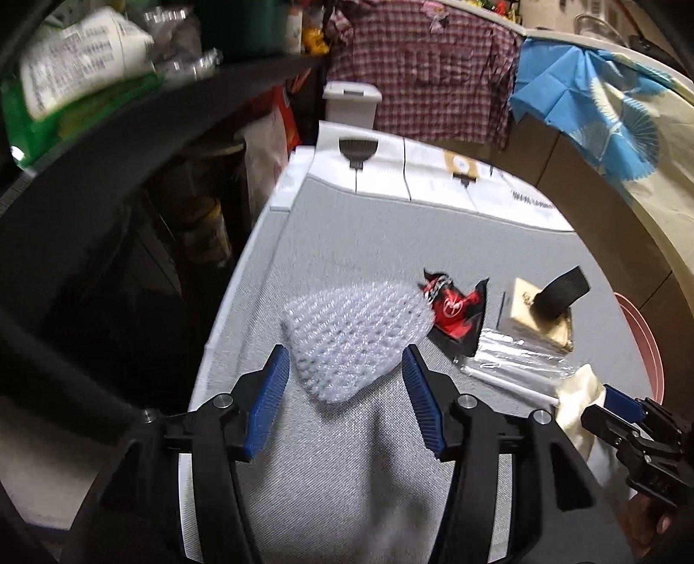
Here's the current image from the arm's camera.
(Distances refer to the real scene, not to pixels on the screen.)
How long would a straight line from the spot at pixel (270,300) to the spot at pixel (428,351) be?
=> 115 millimetres
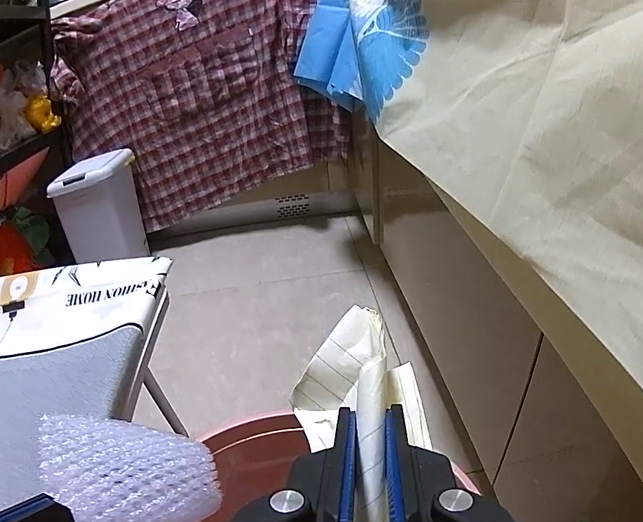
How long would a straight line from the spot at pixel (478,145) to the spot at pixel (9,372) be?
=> 441 millimetres
